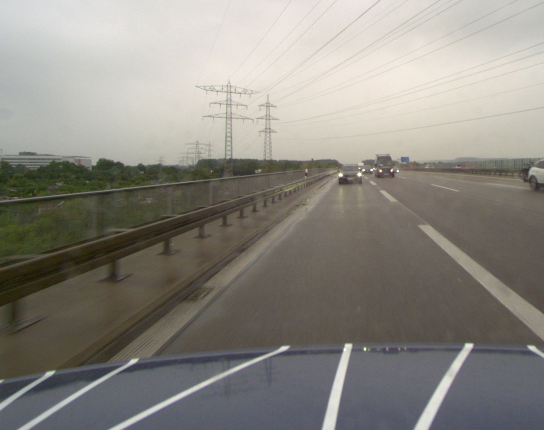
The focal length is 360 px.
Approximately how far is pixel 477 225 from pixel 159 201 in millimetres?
7205

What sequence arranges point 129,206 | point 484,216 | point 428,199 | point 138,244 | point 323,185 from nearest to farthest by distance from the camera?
1. point 138,244
2. point 129,206
3. point 484,216
4. point 428,199
5. point 323,185

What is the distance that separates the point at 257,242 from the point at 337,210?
5.05 m

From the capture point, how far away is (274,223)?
33.7 feet

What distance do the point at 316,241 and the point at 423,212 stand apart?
15.1 feet

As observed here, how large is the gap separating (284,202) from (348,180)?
13.9 meters

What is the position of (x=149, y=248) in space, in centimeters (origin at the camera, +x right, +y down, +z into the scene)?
(-157, 42, 537)

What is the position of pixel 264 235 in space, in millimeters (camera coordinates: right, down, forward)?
(-116, 476, 8904)

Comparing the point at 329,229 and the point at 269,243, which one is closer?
the point at 269,243

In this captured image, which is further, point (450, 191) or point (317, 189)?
point (317, 189)

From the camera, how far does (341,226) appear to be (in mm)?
9552

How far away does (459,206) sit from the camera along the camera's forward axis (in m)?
11.3

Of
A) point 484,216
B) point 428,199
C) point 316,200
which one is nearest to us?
point 484,216

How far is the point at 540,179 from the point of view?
1478cm

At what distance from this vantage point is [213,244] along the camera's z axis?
25.1 ft

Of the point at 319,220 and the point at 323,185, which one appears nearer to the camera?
the point at 319,220

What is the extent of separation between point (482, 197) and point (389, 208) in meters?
5.01

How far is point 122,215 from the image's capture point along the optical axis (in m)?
6.86

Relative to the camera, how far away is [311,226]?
9.86 meters

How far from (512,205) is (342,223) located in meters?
6.34

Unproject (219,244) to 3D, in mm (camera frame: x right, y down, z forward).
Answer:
(-984, 559, 7746)

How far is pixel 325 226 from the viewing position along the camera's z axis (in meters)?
9.75

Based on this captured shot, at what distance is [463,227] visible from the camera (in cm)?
798
